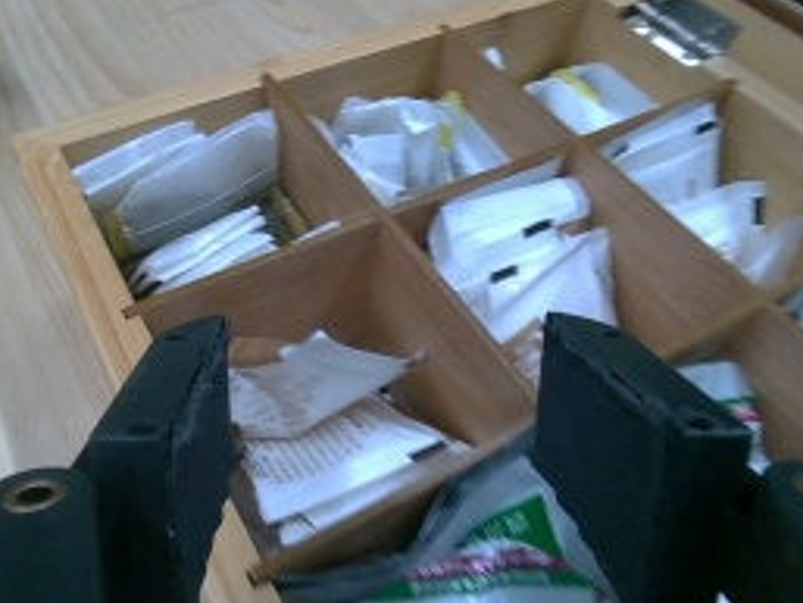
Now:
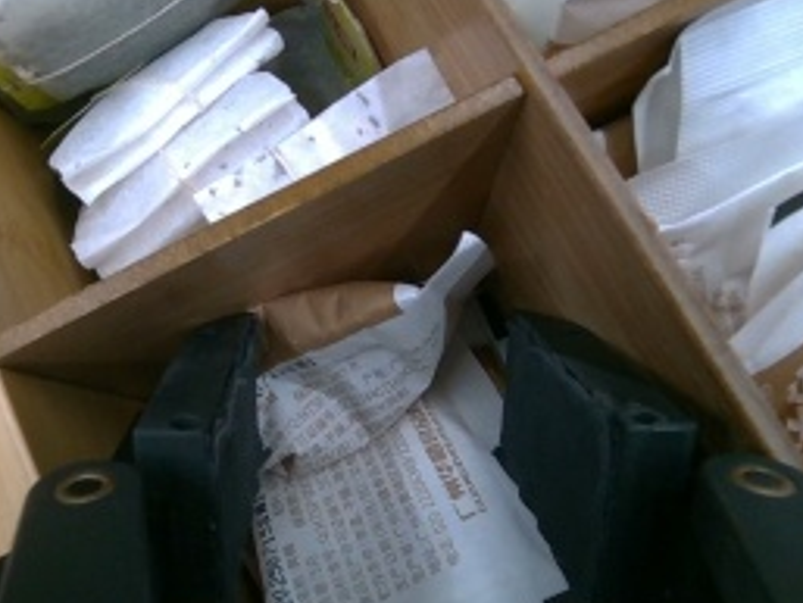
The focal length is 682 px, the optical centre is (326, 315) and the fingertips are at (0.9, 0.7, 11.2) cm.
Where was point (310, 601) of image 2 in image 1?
[278, 474]
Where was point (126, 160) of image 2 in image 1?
[185, 263]
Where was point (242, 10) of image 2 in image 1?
[245, 207]
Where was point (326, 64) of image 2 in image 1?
[284, 234]
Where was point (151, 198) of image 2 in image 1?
[197, 277]
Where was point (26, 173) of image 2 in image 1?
[118, 280]
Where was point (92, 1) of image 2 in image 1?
[173, 195]
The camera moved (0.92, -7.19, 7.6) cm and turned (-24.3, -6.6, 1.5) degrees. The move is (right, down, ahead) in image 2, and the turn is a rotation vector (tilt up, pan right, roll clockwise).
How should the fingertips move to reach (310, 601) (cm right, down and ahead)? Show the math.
Same point in image 1: (278, 474)
Lens distortion: small
Corrected for the turn = (278, 474) rotated by (24.3, 6.6, -1.5) degrees = (358, 180)
Shift in y = 180 - 601 = -421 px
Pixels from centre = 180 - 315 = -135 px
Depth = (focal length * move down - pixels from centre * move ahead) / shift = (682 * (-7.19) - (-135) * 7.6) / (-421) = (-4903.58 - (-1026)) / (-421) = -3877.58 / (-421) = 9.2 cm
Right of the camera = (x - centre x) * depth / focal length = (310 - 326) * 9.2 / 682 = -0.2 cm
Down from the camera = (y - centre y) * depth / focal length = (601 - 315) * 9.2 / 682 = 3.9 cm
Offset = (right, down, depth) - fingertips = (-0.2, 3.9, 9.2) - (0.9, 0.7, 11.2) = (-1.1, 3.2, -2.0) cm
If I closed now, would that point be between the fingertips? no
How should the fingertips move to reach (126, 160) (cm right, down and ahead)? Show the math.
Same point in image 1: (185, 263)
Lens distortion: small
Corrected for the turn = (185, 263) rotated by (24.3, 6.6, -1.5) degrees = (248, -50)
Shift in y = -50 - 160 = -210 px
Pixels from centre = -50 - 315 = -365 px
Depth = (focal length * move down - pixels from centre * move ahead) / shift = (682 * (-7.19) - (-365) * 7.6) / (-210) = (-4903.58 - (-2774)) / (-210) = -2129.58 / (-210) = 10.1 cm
Right of the camera = (x - centre x) * depth / focal length = (126 - 326) * 10.1 / 682 = -3.0 cm
Down from the camera = (y - centre y) * depth / focal length = (160 - 315) * 10.1 / 682 = -2.3 cm
Offset = (right, down, depth) - fingertips = (-3.0, -2.3, 10.1) - (0.9, 0.7, 11.2) = (-3.9, -3.0, -1.1) cm
If I closed now, would that point be between the fingertips? no
